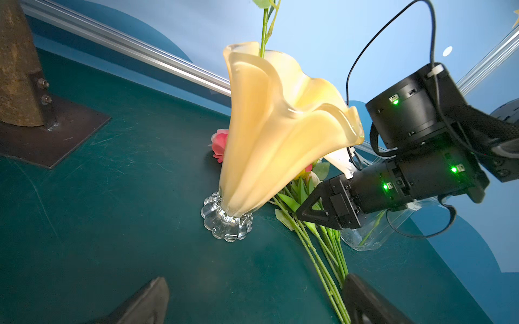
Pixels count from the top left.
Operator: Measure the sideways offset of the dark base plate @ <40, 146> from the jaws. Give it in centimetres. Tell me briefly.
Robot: About 28.5 cm to the left.
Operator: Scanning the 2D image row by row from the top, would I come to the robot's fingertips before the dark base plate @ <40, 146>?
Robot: No.
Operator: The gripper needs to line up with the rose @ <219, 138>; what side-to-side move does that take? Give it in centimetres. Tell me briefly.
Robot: Probably 7.1 cm to the left.
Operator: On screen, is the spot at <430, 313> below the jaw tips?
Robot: Yes.
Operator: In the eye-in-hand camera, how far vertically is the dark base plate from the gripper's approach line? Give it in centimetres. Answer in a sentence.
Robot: I'd say 0.9 cm up.
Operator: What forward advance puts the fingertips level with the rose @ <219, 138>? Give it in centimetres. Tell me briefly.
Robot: Approximately 27.3 cm.
